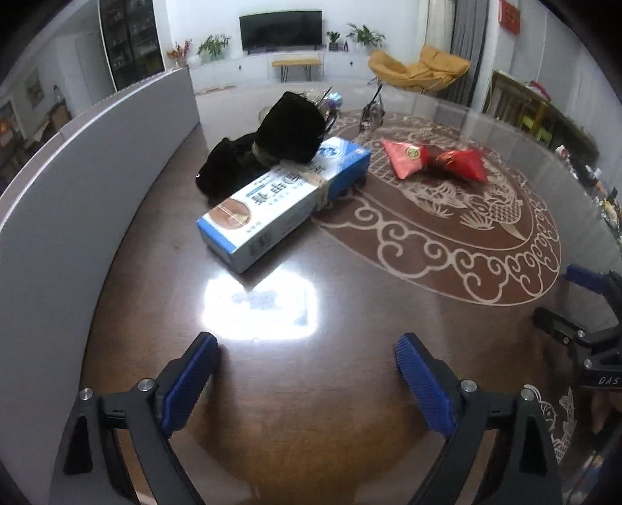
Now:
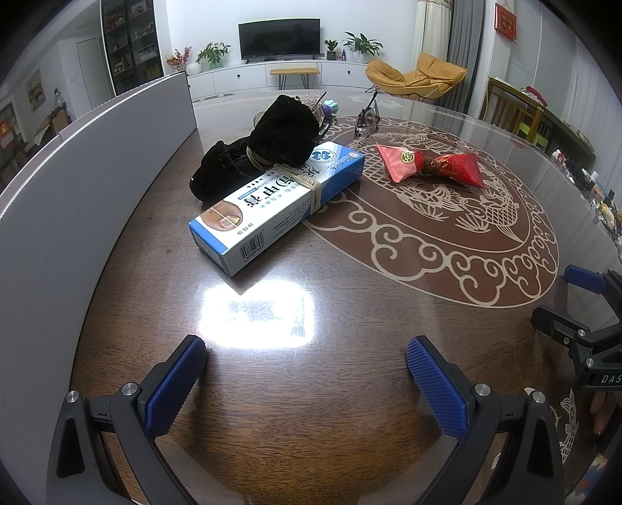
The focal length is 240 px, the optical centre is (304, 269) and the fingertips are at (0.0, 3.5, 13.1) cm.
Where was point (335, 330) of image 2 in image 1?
[342, 327]
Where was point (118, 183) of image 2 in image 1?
[126, 179]
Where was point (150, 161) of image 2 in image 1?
[155, 157]
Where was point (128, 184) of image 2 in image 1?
[135, 180]
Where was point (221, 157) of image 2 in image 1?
[227, 155]
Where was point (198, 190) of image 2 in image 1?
[205, 187]
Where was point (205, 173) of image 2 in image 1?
[211, 170]
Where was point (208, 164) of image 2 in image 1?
[214, 161]
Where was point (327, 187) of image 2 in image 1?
[334, 184]
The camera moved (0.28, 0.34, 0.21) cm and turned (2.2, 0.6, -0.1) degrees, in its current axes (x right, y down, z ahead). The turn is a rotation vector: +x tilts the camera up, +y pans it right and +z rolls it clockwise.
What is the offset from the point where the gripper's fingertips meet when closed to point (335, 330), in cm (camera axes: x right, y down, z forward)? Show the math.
In image 1: (342, 327)
Lens distortion: small
Without the rotation = (342, 327) rotated by (-2.2, -0.6, 0.1) degrees = (340, 337)
Disparity in y = 337 - 330 = 7 px, too small to triangulate
Depth by eye ≈ 10.3 cm
Right of the camera = (x - centre x) * depth / focal length = (335 - 304) * 10.3 / 240 = 1.3 cm
Down from the camera = (y - centre y) * depth / focal length = (330 - 269) * 10.3 / 240 = 2.6 cm
From the fingertips = (right, down, depth) - fingertips = (1.3, 2.6, 10.3) - (0.0, 3.5, 13.1) = (1.3, -0.9, -2.8) cm
Is that point where the fingertips would close? maybe
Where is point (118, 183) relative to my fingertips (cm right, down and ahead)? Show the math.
In image 1: (126, 179)
Lens distortion: too large to triangulate
Depth by eye ≈ 13.7 cm
Right of the camera ≈ -14.6 cm
Down from the camera ≈ -6.8 cm
From the fingertips = (right, down, depth) - fingertips = (-14.6, -6.8, 13.7) - (0.0, 3.5, 13.1) = (-14.6, -10.3, 0.6) cm
Is that point where the fingertips would close? no
